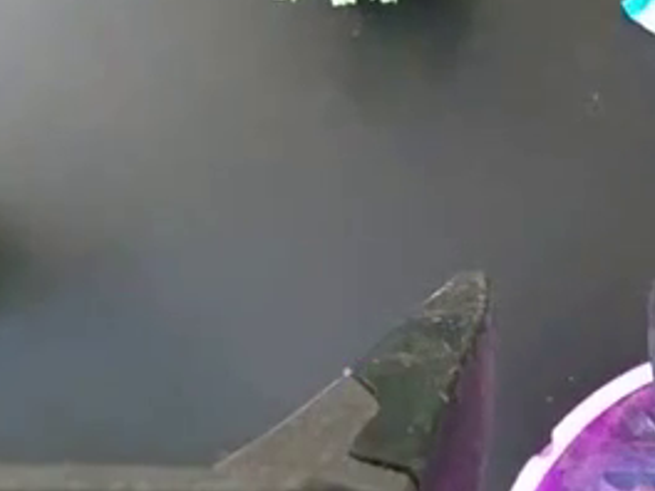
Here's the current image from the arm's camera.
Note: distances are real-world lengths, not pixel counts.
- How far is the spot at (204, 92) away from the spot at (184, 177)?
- 1.8 inches
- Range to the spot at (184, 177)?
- 17.5 inches
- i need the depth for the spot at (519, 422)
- 15.4 inches
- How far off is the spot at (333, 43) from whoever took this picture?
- 17.1 inches
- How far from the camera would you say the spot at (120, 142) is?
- 17.9 inches
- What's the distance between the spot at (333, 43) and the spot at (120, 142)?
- 4.9 inches
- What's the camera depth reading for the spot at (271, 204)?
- 17.0 inches
